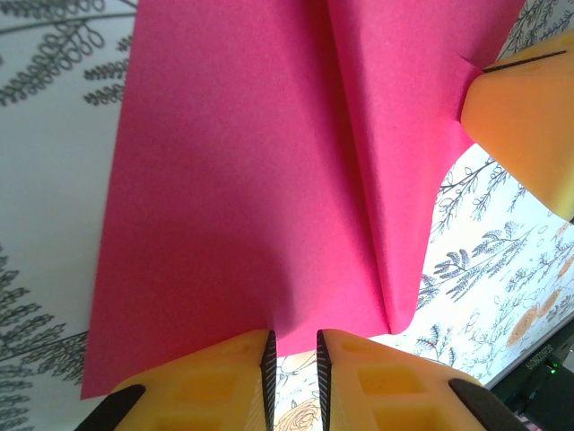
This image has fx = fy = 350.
i need the depth for the paper near <270, 179>
Roughly is fine.
8 cm
I need to know which of the spot at pixel <100, 219> and the spot at pixel <491, 32> is farther from the camera.
the spot at pixel <491, 32>
Not the pixel distance, the real one: how far is the spot at pixel <491, 32> from the paper near <270, 179>? Roughly is fine.
8 cm
From this vantage point, how far off is the spot at pixel <373, 156>? Roughly is fine.
9 cm
